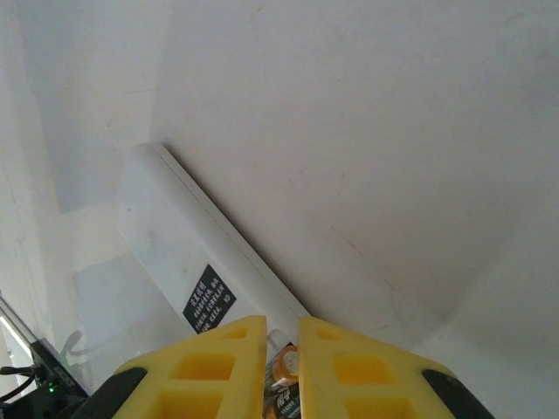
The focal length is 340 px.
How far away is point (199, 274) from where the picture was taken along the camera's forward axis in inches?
5.26

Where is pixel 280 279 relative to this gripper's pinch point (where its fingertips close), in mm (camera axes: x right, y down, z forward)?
(0, -7, 39)

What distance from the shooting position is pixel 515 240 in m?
0.080

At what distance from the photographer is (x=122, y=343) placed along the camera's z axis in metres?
0.256

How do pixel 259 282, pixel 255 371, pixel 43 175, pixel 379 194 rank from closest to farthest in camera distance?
pixel 255 371
pixel 379 194
pixel 259 282
pixel 43 175

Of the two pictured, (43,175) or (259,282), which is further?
(43,175)

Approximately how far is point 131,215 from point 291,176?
8.4cm

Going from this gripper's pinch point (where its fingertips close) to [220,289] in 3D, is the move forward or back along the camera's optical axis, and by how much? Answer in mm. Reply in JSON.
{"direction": "forward", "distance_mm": 33}

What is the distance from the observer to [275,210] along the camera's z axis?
12.5 cm

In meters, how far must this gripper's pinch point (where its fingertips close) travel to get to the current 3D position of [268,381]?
0.038

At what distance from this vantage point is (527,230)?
0.078m

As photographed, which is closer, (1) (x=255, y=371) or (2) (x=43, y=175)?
(1) (x=255, y=371)

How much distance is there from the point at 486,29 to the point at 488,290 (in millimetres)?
61

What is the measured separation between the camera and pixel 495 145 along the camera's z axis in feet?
0.255

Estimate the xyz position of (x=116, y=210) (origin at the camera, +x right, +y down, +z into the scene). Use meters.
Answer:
(-0.078, 0.001, 0.166)

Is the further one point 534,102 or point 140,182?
point 140,182

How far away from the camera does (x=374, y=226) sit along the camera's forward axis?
0.334ft

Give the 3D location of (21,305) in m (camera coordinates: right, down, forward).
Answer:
(-0.348, 0.131, 0.462)

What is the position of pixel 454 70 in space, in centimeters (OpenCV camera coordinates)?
(4.1, -3.2, 7.9)

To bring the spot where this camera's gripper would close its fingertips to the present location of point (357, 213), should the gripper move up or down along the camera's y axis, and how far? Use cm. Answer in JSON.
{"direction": "up", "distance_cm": 3.2}

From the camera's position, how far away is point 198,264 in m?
0.133

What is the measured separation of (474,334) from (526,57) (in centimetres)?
6.8

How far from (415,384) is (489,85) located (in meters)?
0.065

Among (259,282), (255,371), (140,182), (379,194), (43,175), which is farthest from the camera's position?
(43,175)

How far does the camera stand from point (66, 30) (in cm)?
19.0

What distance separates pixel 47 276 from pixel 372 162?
1.197ft
